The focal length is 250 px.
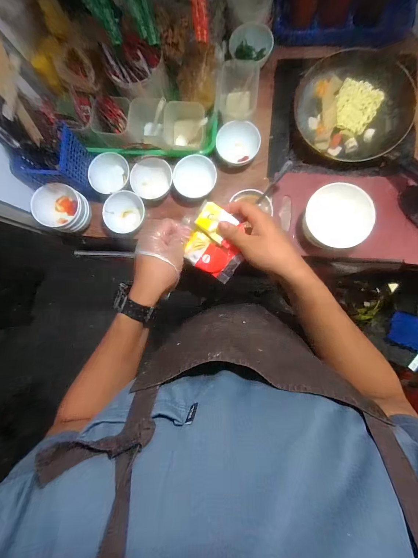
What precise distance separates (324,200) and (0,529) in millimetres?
569

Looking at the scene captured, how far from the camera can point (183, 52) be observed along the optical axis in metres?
0.521

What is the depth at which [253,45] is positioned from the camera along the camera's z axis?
1.906 ft

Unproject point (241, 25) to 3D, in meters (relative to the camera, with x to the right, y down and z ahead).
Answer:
(0.073, -0.560, 0.560)

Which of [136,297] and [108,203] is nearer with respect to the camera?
[136,297]

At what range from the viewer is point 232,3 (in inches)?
21.54

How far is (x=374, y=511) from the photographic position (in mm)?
153

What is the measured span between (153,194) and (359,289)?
1.087m

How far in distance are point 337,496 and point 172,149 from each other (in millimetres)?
613

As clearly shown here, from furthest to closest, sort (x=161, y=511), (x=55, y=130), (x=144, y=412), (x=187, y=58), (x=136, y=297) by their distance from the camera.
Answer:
1. (x=187, y=58)
2. (x=55, y=130)
3. (x=136, y=297)
4. (x=144, y=412)
5. (x=161, y=511)

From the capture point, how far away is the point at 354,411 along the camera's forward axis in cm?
21.8

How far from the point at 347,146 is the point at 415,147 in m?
0.153

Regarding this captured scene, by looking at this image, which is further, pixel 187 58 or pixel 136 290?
pixel 187 58

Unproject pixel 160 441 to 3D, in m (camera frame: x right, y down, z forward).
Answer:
(-0.037, 0.123, 0.191)

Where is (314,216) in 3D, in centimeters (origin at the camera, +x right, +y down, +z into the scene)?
(20.5, -12.1, 49.1)

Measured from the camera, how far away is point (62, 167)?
482 mm

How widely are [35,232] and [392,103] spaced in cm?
81.1

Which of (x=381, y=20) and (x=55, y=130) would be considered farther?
(x=381, y=20)

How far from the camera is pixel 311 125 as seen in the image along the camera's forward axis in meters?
0.558

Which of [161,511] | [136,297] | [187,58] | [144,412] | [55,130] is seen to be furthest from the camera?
[187,58]

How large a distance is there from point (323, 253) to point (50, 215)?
1.953 feet

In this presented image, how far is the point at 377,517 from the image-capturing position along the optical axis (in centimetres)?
15.0

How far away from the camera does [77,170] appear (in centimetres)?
52.6
